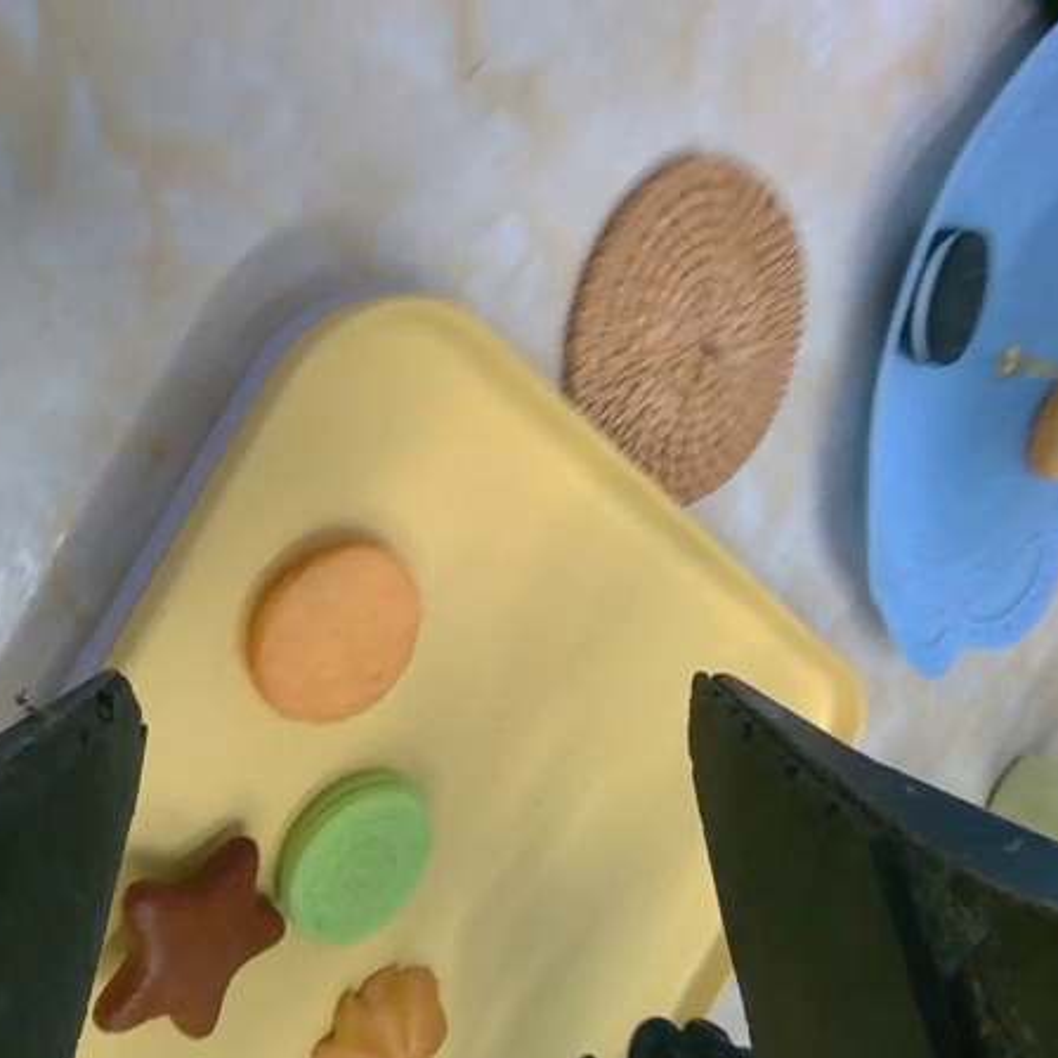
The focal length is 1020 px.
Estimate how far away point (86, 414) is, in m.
0.194
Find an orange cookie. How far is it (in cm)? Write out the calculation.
Location: (336, 612)
Opposite edges: (266, 701), (403, 564)
Size in the image = √((403 - 266)² + (701 - 564)²) = 194 px
Physical size ≈ 4.4 cm
Depth = focal length × physical size / size in the image = 1020 × 4.4 / 194 = 23.1 cm
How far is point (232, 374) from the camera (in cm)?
21.0
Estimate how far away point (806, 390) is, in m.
0.340
